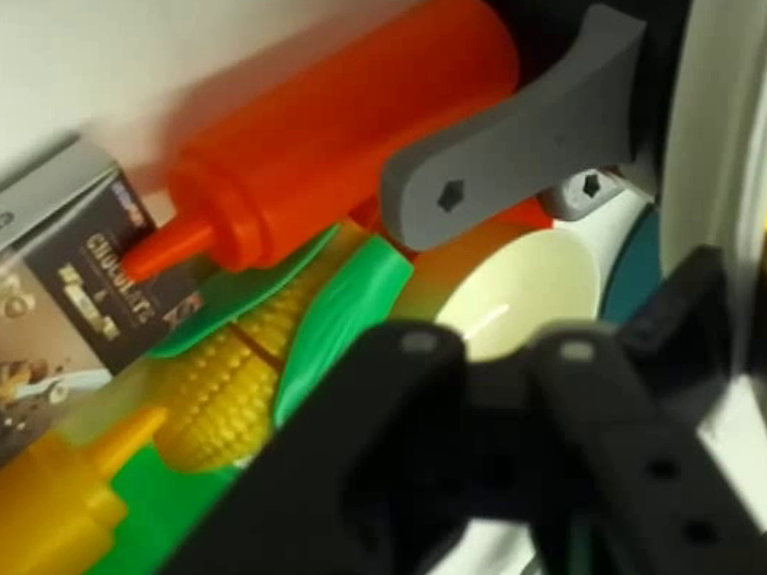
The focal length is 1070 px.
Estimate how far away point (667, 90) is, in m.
0.26
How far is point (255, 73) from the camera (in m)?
0.28
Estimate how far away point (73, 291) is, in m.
0.24
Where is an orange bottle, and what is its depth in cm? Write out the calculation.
Pixel: (275, 169)
Opposite edges: (129, 273), (497, 17)
Apparent size = √((497 - 129)² + (273 - 17)²) = 448 px
Physical size ≈ 11.4 cm
Depth = focal length · physical size / apparent size = 1070 · 11.4 / 448 = 27.2 cm
